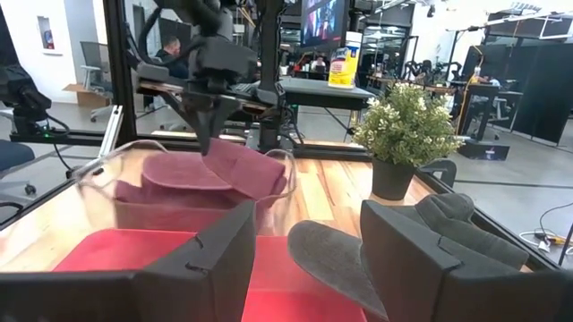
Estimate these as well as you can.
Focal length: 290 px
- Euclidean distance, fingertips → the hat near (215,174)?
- approx. 29.1 centimetres
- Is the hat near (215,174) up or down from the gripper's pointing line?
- down
